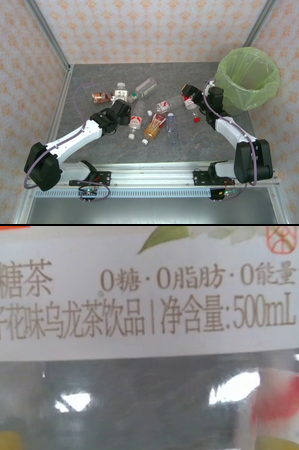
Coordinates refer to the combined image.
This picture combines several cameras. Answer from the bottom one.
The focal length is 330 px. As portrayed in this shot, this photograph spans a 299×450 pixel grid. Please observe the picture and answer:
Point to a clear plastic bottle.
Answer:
[119, 277]

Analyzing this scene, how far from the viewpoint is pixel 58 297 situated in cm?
5.7

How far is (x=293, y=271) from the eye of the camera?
0.063m

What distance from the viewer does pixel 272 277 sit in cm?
6.2

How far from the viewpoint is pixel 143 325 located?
2.30 inches

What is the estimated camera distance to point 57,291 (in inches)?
2.26

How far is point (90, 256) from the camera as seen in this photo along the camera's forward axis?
0.186ft

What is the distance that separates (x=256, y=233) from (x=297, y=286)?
0.044 ft

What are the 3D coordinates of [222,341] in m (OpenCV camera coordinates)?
(0.013, 0.001, 0.061)

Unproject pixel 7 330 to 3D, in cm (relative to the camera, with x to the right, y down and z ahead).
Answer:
(-2.6, -0.1, 5.9)

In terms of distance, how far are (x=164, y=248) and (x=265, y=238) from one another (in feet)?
0.062

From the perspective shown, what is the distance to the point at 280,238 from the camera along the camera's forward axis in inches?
2.41

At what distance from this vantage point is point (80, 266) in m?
0.057
